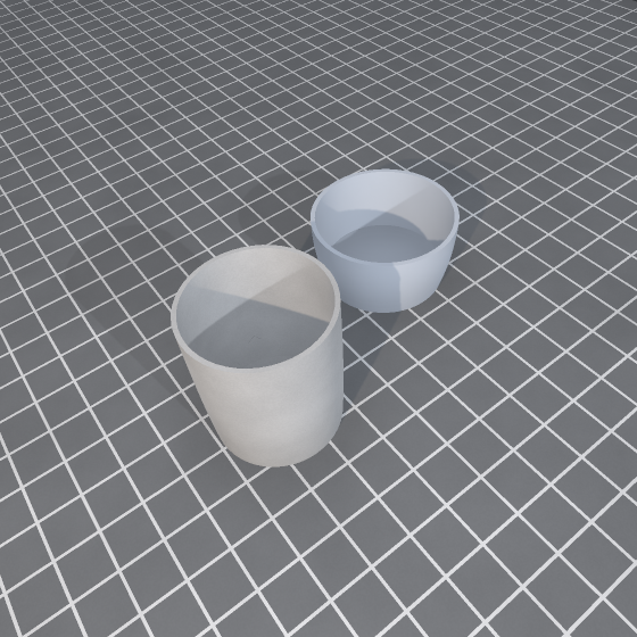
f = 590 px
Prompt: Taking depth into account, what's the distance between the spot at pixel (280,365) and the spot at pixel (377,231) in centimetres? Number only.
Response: 17.4

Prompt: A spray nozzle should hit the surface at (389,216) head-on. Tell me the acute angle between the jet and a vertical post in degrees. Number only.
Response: 80

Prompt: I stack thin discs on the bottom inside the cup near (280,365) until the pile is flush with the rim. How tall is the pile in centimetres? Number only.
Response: 7.6

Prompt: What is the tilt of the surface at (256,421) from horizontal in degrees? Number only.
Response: 89

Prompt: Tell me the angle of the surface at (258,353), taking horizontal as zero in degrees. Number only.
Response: 86

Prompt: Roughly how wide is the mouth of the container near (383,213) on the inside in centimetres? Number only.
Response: 7.5

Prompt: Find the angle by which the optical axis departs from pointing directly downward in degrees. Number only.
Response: 40

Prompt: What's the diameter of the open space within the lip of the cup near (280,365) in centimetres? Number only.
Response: 6.3

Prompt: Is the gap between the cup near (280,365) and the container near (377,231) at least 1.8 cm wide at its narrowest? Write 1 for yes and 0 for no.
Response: 1

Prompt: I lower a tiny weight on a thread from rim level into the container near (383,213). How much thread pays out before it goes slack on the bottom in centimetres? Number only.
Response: 3.7

